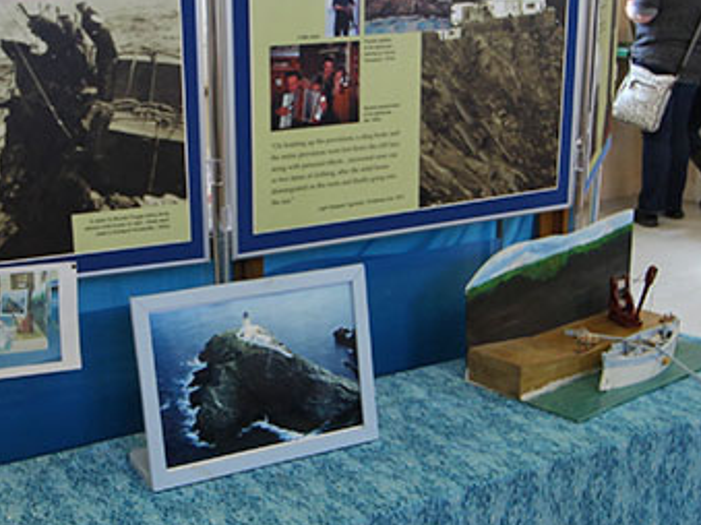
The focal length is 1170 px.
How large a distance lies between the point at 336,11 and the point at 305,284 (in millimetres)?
554

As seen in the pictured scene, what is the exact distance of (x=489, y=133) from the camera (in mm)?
2657

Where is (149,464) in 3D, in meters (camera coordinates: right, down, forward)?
(-0.36, 0.36, 2.05)

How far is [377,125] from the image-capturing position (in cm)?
246

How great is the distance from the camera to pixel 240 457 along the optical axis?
214cm

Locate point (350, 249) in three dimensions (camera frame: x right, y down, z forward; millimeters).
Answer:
(-5, -29, 2646)

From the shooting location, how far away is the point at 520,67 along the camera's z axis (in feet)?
8.74

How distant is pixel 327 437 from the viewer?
2234 millimetres

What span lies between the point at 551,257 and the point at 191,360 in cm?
93

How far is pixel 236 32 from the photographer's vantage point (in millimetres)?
2245

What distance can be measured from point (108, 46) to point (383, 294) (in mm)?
866

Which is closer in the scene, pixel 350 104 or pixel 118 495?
pixel 118 495

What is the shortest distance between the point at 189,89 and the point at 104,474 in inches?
29.4

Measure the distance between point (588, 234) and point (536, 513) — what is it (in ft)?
2.49

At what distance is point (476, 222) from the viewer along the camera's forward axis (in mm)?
2793

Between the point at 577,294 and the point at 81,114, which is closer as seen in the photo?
the point at 81,114

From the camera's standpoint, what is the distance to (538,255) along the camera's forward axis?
2631mm

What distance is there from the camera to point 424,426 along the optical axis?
92.8 inches

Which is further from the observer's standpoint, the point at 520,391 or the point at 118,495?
the point at 520,391

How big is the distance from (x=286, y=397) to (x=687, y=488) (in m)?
0.87

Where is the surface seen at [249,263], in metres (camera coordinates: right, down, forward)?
(-0.22, 0.00, 2.45)
